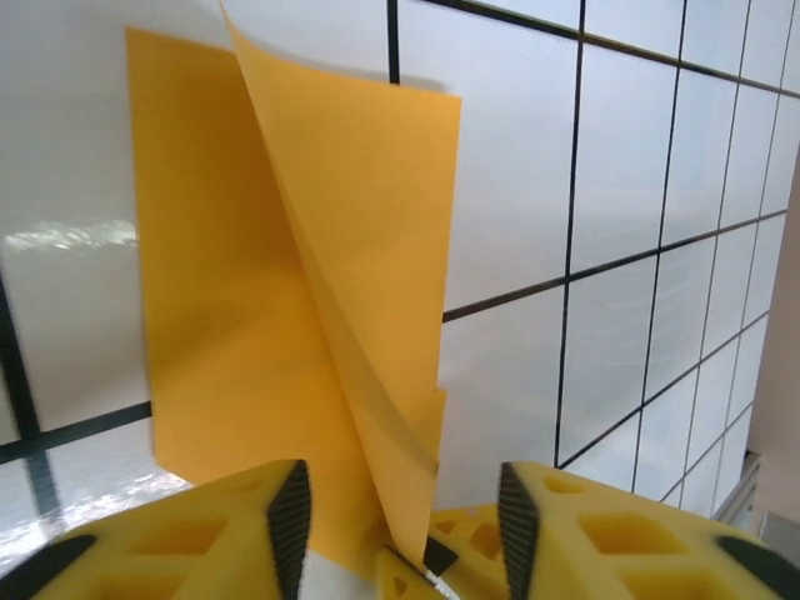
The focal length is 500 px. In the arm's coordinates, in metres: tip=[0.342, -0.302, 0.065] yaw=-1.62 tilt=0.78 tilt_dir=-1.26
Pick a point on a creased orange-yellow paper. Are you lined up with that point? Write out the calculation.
Creased orange-yellow paper: at (295, 184)
Where the gripper would land, going straight down: (266, 399)
Error right in the image: about 0.009 m
Error up in the image: about 0.057 m
Image right, in the arm's axes = (cos(yaw), sin(yaw)) = (cos(-1.62), sin(-1.62)) = (-0.049, -0.999)
Image up, in the arm's axes = (-sin(yaw), cos(yaw)) = (0.999, -0.049)
Move = error right * image right + error up * image up = 0.009 * (-0.049, -0.999) + 0.057 * (0.999, -0.049) = (0.057, -0.012) m
New position = tip + move = (0.342, -0.302) + (0.057, -0.012) = (0.399, -0.314) m
Distance to move = sqrt(0.057^2 + (-0.012)^2) = 0.058 m
Lined up (within 0.02 m)? 0.058 >= 0.02, so no
